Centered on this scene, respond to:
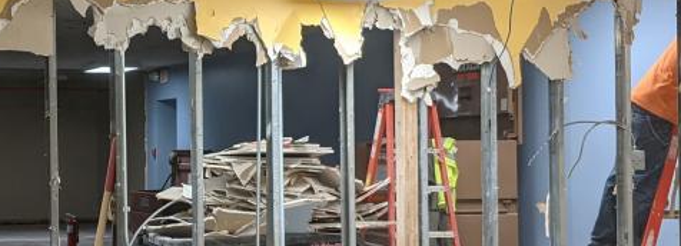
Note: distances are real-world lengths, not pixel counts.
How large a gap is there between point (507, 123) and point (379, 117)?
87.0 inches

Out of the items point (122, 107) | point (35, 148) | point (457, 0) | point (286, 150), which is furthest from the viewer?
point (35, 148)

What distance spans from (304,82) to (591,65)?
3.08 metres

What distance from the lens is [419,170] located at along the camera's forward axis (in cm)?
569

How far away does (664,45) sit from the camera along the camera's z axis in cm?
763

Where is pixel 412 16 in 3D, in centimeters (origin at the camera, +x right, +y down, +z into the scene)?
(33, -50, 565)

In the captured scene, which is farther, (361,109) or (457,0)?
(361,109)

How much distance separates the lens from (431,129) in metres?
7.96

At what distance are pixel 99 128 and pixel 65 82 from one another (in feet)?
3.34

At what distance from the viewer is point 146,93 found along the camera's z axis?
17080 mm

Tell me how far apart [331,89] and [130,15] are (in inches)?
208

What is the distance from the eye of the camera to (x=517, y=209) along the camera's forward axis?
28.7 ft

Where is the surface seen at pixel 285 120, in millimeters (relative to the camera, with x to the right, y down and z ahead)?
(-490, -19, 10506)

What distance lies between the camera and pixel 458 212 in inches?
341

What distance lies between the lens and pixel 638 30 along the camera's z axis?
7942 mm

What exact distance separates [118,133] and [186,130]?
10.4 metres

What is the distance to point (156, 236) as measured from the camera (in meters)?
6.92

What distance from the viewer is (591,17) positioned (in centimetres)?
820

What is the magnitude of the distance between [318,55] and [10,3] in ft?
19.3

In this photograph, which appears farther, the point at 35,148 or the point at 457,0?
the point at 35,148

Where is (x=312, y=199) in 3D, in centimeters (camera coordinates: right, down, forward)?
(-17, 47, 723)

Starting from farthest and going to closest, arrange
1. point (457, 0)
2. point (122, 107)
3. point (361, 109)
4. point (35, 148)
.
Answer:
point (35, 148) → point (361, 109) → point (457, 0) → point (122, 107)

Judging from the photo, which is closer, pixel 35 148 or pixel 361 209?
pixel 361 209
